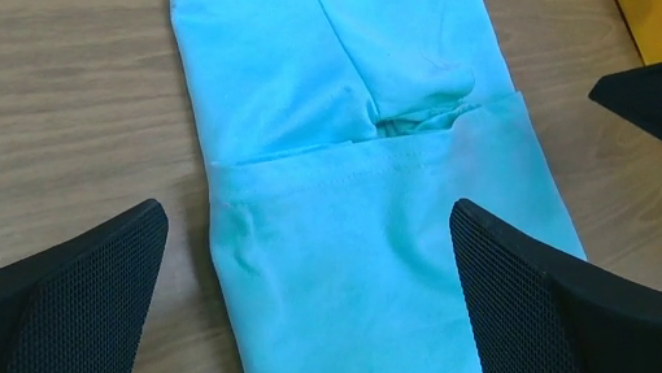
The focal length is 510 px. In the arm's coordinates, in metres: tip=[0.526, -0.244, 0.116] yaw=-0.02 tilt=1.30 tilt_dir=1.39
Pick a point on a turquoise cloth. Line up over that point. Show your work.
Turquoise cloth: pixel (358, 107)
Going straight down, the gripper lands at: (223, 251)
Gap right in the picture ≈ 0.062 m
Gap up in the picture ≈ 0.077 m
Picture right, in the arm's axes = (cos(yaw), sin(yaw)) = (cos(-0.02), sin(-0.02)) = (1.000, -0.020)
Picture up, in the arm's axes = (-sin(yaw), cos(yaw)) = (0.020, 1.000)
Move = gap right · picture right + gap up · picture up = 0.062 · (1.000, -0.020) + 0.077 · (0.020, 1.000) = (0.064, 0.076) m
Goal = tip + move = (0.526, -0.244) + (0.064, 0.076) = (0.590, -0.168) m
Length of the move = √(0.064² + 0.076²) = 0.099 m
Lined up before the move (within 0.02 m)? 0.099 ≥ 0.02, so no
